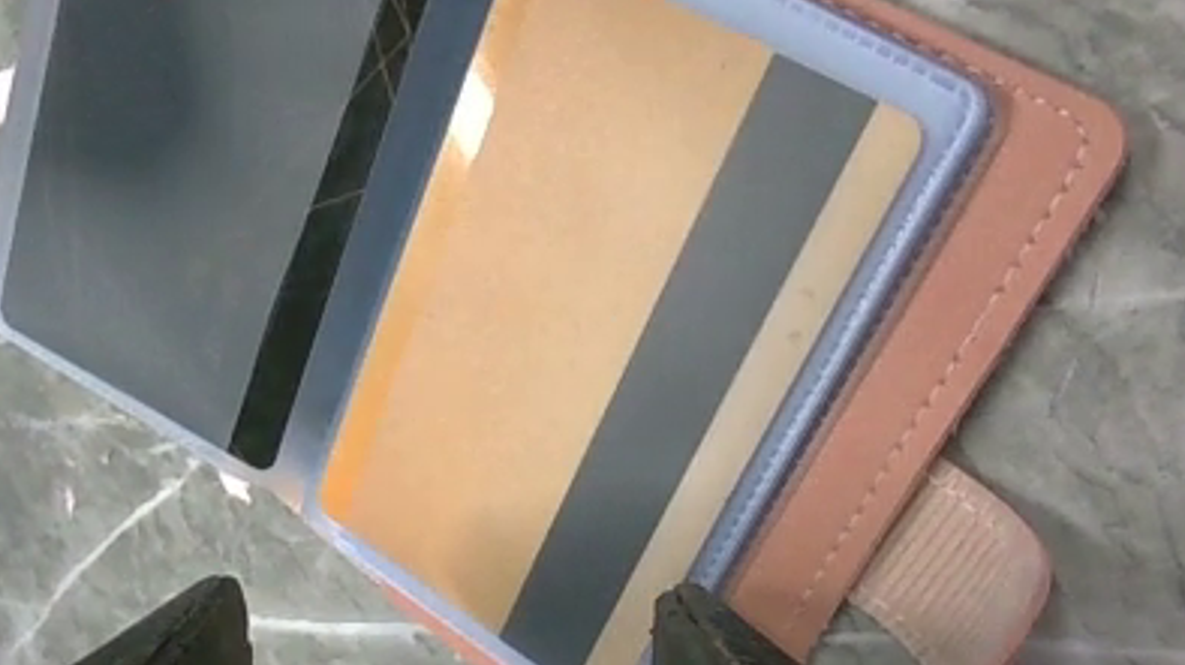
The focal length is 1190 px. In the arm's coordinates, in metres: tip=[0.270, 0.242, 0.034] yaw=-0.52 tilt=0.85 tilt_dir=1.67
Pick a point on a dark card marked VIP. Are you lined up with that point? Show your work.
Dark card marked VIP: pixel (218, 106)
Going straight down, the gripper lands at: (524, 565)
Offset right in the image ~ -0.045 m
Offset up in the image ~ 0.060 m
Image right, in the arm's axes = (cos(yaw), sin(yaw)) = (cos(-0.52), sin(-0.52)) = (0.868, -0.497)
Image up, in the arm's axes = (-sin(yaw), cos(yaw)) = (0.497, 0.868)
Move = offset right * image right + offset up * image up = -0.045 * (0.868, -0.497) + 0.060 * (0.497, 0.868) = (-0.009, 0.074) m
New position = tip + move = (0.270, 0.242) + (-0.009, 0.074) = (0.261, 0.316) m
Length of the move = sqrt((-0.009)**2 + 0.074**2) = 0.075 m
Lined up (within 0.02 m)? 0.075 >= 0.02, so no
